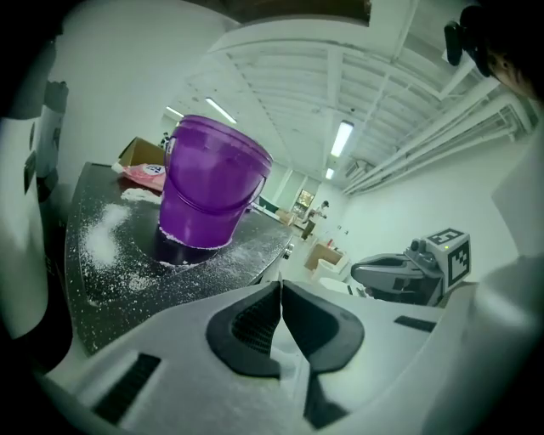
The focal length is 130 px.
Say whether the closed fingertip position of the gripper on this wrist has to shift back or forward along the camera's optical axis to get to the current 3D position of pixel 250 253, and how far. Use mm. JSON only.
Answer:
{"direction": "forward", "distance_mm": 109}

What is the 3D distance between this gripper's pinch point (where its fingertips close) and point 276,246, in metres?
0.19

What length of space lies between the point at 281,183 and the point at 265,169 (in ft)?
17.36

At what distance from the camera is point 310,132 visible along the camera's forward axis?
8.899 feet

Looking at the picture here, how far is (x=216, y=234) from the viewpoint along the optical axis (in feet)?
0.59

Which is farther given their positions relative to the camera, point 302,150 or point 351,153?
point 302,150

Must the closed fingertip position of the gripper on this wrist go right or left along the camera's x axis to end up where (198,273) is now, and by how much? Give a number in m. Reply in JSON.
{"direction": "left", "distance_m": 0.101}

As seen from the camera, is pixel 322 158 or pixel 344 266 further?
pixel 322 158

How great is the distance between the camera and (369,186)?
3.30 metres

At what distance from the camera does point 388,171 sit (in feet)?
6.10

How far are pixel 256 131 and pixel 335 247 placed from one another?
447.9 centimetres

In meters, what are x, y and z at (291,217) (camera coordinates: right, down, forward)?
(0.639, -0.035, 5.216)

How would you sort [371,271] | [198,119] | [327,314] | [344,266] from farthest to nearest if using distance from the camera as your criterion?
[344,266], [371,271], [198,119], [327,314]

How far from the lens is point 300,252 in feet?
11.31

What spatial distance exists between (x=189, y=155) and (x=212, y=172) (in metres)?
0.04

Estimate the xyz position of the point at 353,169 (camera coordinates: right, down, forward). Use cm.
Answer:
(205.0, -129.9, 301.4)

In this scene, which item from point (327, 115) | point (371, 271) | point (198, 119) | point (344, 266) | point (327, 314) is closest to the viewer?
point (327, 314)

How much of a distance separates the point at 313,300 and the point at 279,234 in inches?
12.65

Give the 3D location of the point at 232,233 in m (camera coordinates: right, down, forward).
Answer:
(-0.079, 0.027, 0.222)

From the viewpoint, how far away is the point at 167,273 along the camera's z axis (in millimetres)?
109

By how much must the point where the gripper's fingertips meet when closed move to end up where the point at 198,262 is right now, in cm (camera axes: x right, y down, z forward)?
(-10.9, 0.5, 3.7)

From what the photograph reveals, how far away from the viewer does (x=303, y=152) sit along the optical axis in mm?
4096

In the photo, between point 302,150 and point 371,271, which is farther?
point 302,150

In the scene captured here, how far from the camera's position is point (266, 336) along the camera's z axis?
0.241 feet

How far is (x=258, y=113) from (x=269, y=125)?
52.3cm

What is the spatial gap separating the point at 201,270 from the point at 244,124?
504.0 centimetres

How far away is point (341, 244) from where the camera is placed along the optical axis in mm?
3585
